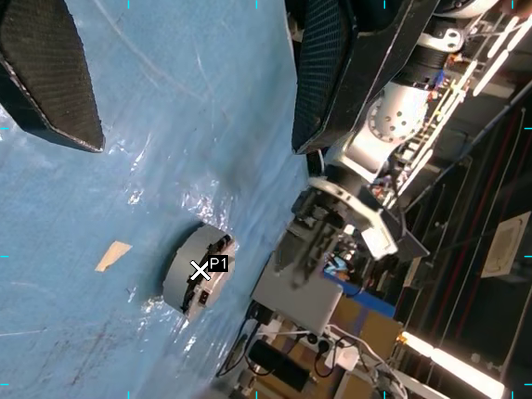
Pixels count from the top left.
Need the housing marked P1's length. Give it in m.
Approximately 0.087 m.

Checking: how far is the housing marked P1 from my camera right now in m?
Approximately 0.340 m.

